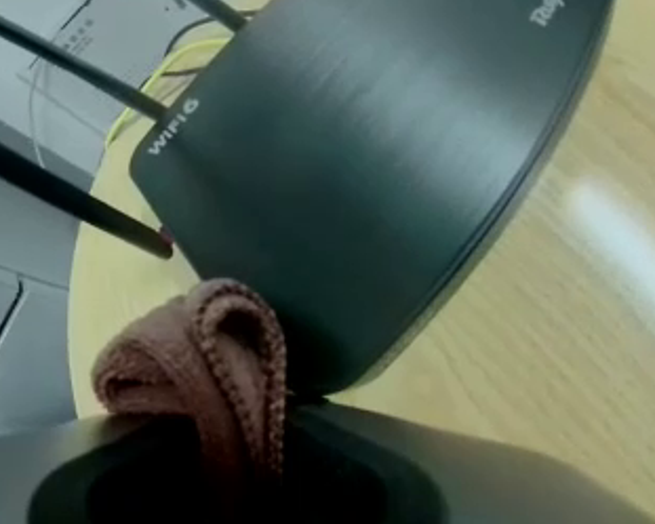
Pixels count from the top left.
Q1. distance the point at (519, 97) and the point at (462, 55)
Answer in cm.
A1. 2.7 centimetres

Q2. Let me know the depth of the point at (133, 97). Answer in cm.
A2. 14.4 centimetres

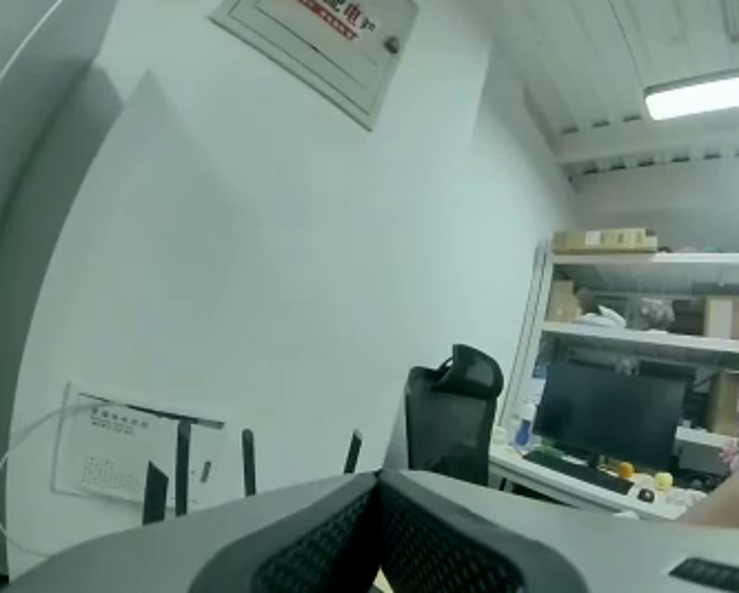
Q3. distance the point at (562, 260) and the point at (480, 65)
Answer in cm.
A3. 121.7 centimetres

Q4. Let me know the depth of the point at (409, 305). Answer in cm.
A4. 96.3 centimetres

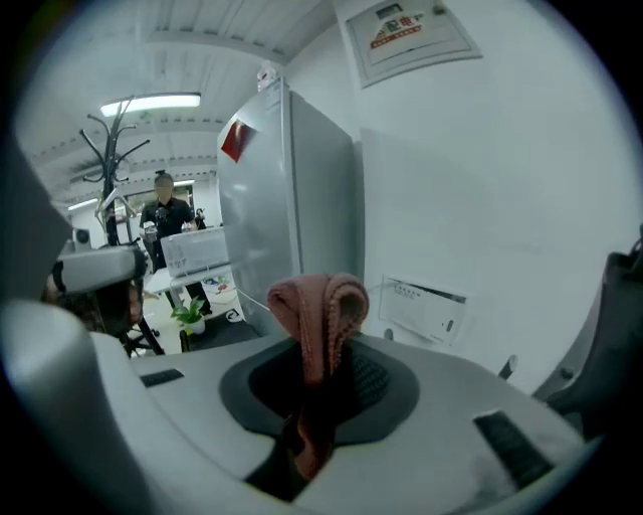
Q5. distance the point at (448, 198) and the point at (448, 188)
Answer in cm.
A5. 3.0 centimetres

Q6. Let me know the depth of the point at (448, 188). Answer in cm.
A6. 35.0 centimetres

